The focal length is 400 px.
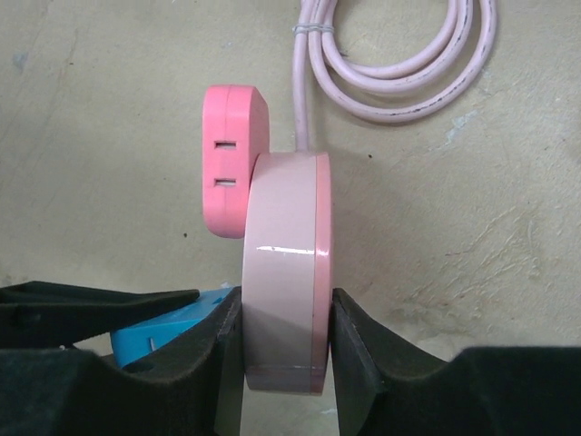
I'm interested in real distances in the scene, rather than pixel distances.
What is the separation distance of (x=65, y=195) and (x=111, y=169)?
1.84 inches

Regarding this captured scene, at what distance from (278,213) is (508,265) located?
0.134 metres

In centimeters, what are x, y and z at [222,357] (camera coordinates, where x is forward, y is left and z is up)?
(8.8, 1.5, -3.1)

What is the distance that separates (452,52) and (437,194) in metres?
0.075

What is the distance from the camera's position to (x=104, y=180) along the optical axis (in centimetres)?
28.4

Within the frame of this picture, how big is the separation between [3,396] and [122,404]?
0.015m

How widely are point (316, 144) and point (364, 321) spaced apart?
146mm

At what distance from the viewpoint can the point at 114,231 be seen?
27.9cm

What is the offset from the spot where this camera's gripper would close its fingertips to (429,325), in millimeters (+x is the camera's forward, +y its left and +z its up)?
(59, -74, -29)

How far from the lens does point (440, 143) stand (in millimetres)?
208

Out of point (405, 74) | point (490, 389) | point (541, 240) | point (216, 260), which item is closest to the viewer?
point (490, 389)

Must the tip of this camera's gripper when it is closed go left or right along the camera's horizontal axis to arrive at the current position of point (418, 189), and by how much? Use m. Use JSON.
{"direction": "right", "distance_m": 0.069}

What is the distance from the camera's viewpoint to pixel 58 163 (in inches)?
11.79

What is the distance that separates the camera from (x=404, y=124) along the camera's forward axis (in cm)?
21.5

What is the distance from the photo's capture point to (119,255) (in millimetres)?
277

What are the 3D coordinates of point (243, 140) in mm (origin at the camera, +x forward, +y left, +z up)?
(136, 16, 26)

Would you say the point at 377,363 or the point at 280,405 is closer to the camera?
the point at 377,363

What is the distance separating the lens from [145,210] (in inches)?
10.65

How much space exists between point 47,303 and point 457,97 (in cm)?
20.7

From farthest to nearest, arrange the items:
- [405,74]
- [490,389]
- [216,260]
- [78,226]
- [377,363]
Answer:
[78,226]
[216,260]
[405,74]
[377,363]
[490,389]

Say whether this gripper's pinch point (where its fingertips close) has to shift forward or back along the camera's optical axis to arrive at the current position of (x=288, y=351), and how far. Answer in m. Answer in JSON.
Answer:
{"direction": "back", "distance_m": 0.020}

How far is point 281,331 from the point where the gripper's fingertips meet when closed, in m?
0.024

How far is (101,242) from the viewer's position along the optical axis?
11.14 inches

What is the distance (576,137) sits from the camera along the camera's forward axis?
0.614 feet

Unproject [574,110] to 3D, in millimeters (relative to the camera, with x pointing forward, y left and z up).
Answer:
(188, -137, 52)

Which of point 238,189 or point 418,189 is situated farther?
point 418,189

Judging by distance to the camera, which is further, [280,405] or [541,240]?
[280,405]
